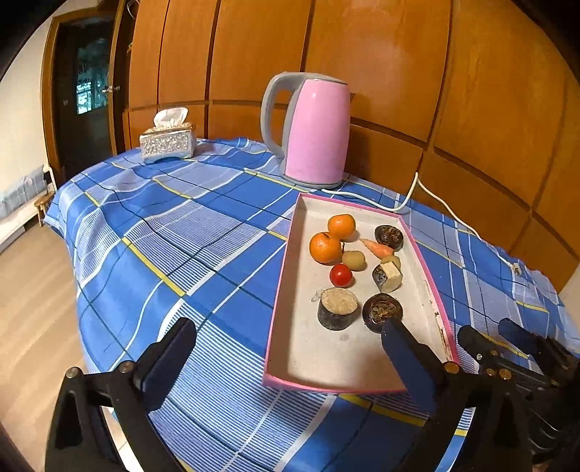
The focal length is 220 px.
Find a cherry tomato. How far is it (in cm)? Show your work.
Location: (341, 276)
Opposite edges: (329, 275), (352, 275)
Apparent size = 352 − 329 = 23 px
Actual size ≈ 2.6 cm
Depth = focal length × actual size ÷ apparent size = 220 × 2.6 ÷ 23 = 24.9 cm
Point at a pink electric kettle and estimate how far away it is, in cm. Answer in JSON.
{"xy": [317, 122], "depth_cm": 37.4}
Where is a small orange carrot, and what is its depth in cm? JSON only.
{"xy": [381, 251], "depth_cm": 29.6}
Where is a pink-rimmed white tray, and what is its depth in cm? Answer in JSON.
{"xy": [307, 356], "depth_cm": 18.5}
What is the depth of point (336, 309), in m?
0.196
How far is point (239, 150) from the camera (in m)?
0.624
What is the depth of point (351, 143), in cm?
54.0
